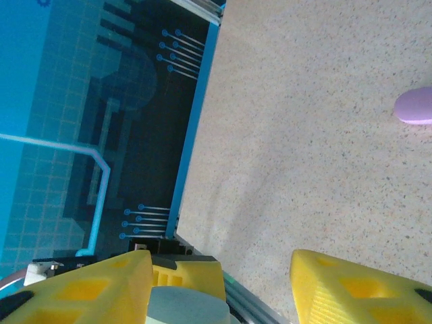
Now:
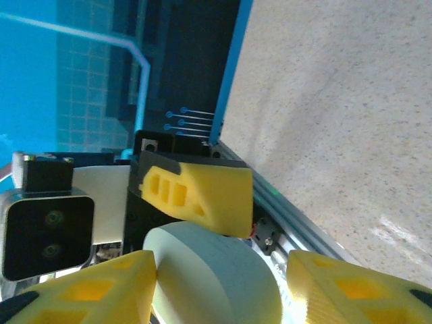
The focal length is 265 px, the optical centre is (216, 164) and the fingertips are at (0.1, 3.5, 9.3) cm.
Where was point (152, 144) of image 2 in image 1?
[143, 248]
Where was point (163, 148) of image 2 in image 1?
[152, 250]
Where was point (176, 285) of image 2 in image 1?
out of view
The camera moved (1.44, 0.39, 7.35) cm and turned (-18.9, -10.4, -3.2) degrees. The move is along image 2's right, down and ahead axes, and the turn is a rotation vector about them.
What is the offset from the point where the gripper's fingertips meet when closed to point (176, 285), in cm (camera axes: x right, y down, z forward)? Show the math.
In image 1: out of view, so can't triangulate
Depth ≈ 8.4 cm
Right of the camera = (x - centre x) · depth / focal length = (176 - 216) · 8.4 / 265 = -1.3 cm
Down from the camera = (y - centre y) · depth / focal length = (285 - 164) · 8.4 / 265 = 3.8 cm
From the fingertips = (right, down, depth) - fingertips = (-1.3, 3.8, 8.4) - (0.1, 3.5, 9.3) = (-1.4, 0.3, -0.9) cm
If I closed now, would that point be between the fingertips? yes
